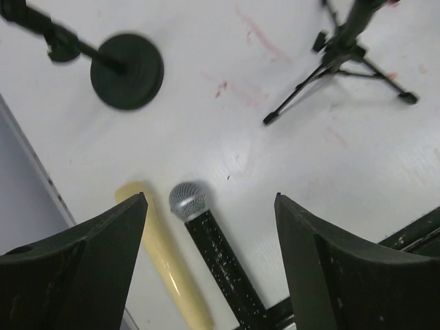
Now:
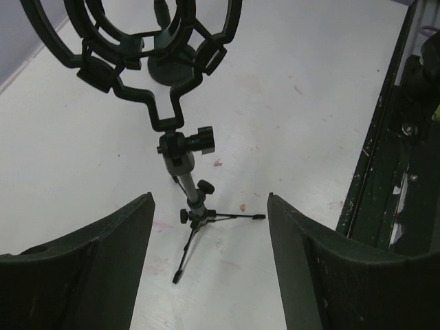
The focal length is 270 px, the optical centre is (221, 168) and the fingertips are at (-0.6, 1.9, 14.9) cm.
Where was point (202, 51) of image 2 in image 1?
out of view
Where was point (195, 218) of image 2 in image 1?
[336, 48]
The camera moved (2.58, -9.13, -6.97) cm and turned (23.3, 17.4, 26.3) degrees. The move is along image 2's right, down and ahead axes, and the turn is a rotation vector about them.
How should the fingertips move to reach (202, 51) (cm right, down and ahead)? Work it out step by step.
Match in image 1: out of view, so can't triangulate
Estimated depth ≈ 14.4 cm
Right of the camera = (x − centre x) × depth / focal length = (202 − 221) × 14.4 / 270 = -1.0 cm
Down from the camera = (y − centre y) × depth / focal length = (51 − 168) × 14.4 / 270 = -6.2 cm
From the fingertips = (right, down, depth) − fingertips = (-1.0, -6.2, 14.4) − (-0.6, 1.9, 14.9) = (-0.4, -8.1, -0.5) cm
Between the fingers? no
